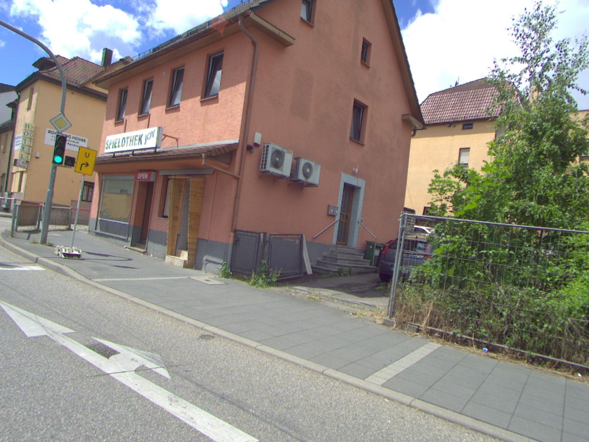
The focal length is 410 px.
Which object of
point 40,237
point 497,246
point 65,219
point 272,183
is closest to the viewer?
point 497,246

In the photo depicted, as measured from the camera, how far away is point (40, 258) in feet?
30.7

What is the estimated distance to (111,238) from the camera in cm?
1571

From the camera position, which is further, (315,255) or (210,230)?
(315,255)

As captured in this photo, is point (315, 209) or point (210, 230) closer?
point (210, 230)

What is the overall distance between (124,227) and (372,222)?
922 centimetres

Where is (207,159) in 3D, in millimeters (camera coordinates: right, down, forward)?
(-2204, -1494, 10380)

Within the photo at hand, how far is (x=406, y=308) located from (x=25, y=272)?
24.4 feet

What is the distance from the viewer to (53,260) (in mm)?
9300

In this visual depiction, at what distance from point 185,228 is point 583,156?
10216 millimetres

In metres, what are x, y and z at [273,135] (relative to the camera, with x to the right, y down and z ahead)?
(-0.59, -2.32, 11.53)

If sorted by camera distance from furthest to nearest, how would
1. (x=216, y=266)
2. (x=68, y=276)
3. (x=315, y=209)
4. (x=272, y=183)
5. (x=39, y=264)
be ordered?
1. (x=315, y=209)
2. (x=272, y=183)
3. (x=216, y=266)
4. (x=39, y=264)
5. (x=68, y=276)

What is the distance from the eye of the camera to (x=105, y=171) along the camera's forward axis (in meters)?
16.4

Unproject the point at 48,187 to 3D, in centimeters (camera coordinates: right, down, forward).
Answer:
(-1585, -206, 2627)

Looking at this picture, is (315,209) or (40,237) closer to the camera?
(315,209)

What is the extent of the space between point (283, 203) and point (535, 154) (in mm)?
6484

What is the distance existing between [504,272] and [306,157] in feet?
22.9

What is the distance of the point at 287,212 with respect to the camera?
1205 centimetres

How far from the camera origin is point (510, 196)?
8.09 metres

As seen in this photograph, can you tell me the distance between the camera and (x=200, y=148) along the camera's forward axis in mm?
11118

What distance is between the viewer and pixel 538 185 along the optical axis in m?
8.02

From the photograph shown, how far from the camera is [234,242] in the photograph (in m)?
10.6

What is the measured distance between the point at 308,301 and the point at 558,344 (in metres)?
4.43
